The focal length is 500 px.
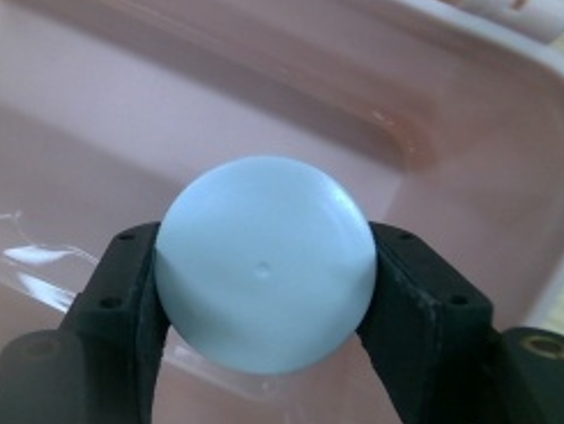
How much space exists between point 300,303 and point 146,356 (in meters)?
0.03

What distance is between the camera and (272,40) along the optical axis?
0.719 ft

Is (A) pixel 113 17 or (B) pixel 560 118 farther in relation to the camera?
(A) pixel 113 17

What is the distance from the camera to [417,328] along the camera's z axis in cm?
8.0

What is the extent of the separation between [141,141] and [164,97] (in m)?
0.02

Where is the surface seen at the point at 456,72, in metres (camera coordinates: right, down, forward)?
(0.043, -0.035, 0.134)

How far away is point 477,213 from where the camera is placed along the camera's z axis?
0.16m

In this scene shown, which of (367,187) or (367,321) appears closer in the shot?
(367,321)

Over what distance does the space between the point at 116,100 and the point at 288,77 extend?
0.08m

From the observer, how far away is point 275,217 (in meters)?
0.09

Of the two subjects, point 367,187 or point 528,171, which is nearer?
point 528,171

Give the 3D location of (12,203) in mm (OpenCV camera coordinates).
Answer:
(-130, -4, 228)

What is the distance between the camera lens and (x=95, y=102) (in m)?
0.22

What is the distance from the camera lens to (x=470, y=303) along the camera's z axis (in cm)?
7.6

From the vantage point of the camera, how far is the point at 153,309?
0.09 meters

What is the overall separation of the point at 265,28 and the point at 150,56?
5.3 cm

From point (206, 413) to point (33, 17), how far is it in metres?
0.20

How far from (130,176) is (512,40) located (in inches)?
6.68

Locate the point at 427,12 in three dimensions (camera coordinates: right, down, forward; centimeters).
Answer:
(2.8, -3.9, 10.5)

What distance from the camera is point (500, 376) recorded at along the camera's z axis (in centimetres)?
7.1

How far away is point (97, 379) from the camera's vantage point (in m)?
0.07

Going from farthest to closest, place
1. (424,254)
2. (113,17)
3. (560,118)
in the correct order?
1. (113,17)
2. (560,118)
3. (424,254)

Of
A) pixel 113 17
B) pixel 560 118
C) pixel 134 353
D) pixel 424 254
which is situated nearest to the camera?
pixel 134 353
